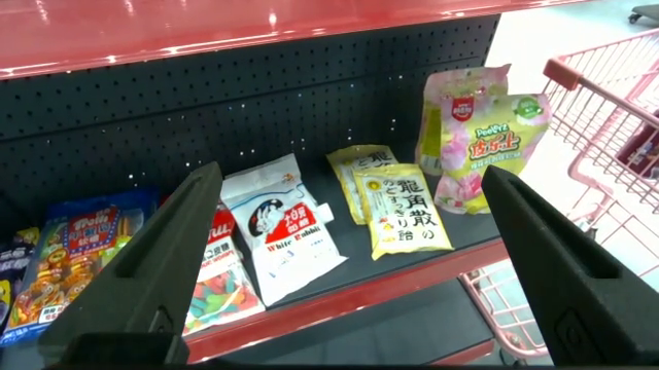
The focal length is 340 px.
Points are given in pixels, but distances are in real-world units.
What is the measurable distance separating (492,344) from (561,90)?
0.631 metres

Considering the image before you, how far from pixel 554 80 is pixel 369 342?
2.219ft

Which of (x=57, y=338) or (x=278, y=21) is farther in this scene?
(x=278, y=21)

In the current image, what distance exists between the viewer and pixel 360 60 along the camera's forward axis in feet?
1.941

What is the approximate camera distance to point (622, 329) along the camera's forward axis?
6.8cm

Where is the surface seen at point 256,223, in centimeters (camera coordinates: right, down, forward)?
(-11.2, 5.0, 52.9)

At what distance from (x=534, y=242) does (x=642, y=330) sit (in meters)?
0.033

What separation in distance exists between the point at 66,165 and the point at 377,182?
1.693 feet

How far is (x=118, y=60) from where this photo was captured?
184 millimetres

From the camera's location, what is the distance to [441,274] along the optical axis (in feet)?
1.848

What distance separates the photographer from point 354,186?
0.622 meters

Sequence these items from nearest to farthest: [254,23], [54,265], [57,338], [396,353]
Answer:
[57,338]
[254,23]
[54,265]
[396,353]

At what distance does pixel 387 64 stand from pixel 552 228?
56.9cm

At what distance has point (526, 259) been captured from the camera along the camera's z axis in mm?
103

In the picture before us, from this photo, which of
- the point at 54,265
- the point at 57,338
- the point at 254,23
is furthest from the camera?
the point at 54,265

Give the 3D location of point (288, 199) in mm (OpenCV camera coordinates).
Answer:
(-66, 14, 560)

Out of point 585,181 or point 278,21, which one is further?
point 585,181

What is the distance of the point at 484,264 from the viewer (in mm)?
588

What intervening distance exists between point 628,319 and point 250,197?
1.728ft

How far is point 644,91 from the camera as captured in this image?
0.695m

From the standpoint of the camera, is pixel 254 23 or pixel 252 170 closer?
pixel 254 23

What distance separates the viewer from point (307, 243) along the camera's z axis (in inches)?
20.61

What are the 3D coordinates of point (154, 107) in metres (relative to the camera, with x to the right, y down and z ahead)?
(-0.273, -0.132, 0.530)
